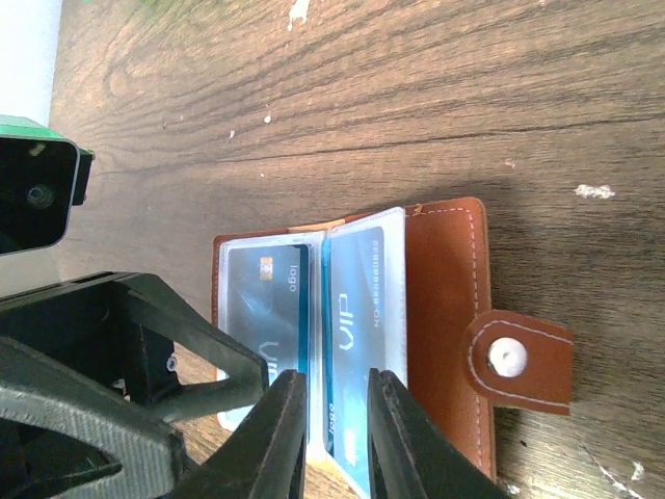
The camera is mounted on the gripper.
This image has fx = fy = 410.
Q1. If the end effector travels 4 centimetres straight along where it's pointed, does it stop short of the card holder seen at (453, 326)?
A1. no

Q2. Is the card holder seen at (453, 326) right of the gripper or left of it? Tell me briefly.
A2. Right, as far as I can tell.

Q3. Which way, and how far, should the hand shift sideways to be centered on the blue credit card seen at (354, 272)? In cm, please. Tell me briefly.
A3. My estimate is 0.6 centimetres to the right.

